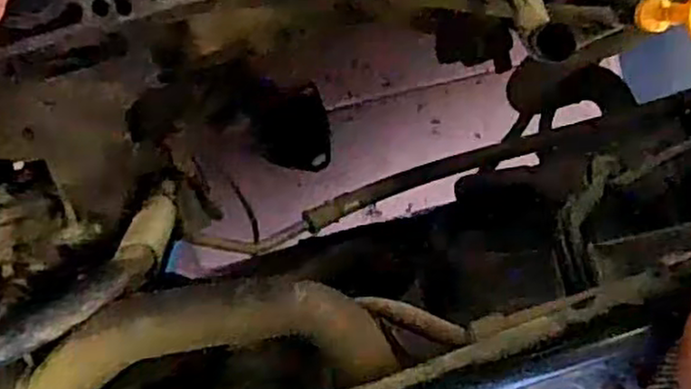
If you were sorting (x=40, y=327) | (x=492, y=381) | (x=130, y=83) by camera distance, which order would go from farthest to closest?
(x=130, y=83)
(x=40, y=327)
(x=492, y=381)

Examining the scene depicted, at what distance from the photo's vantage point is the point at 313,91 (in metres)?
0.904

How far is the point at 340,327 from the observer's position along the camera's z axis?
16.71 inches

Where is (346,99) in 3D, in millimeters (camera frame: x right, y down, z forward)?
(4, -152, 1139)

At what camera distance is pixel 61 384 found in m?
0.477

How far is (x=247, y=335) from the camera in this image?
0.430 m

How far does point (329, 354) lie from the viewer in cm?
41.2

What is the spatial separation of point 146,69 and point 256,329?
295 mm

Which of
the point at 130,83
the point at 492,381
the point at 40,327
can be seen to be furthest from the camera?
the point at 130,83

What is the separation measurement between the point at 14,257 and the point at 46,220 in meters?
0.037

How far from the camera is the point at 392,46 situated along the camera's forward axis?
113.0cm

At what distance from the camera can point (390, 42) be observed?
3.690 ft

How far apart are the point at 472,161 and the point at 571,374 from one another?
433mm

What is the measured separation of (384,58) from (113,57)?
60.4cm

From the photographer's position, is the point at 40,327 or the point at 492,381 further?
the point at 40,327

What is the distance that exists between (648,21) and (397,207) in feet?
2.653

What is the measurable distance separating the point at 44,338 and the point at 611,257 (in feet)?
1.220

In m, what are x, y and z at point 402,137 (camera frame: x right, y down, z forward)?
(0.095, -0.095, 1.172)

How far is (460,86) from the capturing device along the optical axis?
115.0 cm

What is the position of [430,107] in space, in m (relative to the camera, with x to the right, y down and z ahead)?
(0.141, -0.144, 1.161)

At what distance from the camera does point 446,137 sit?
3.847 ft

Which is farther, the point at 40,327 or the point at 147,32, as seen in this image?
the point at 147,32

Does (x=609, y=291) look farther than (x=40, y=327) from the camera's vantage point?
No
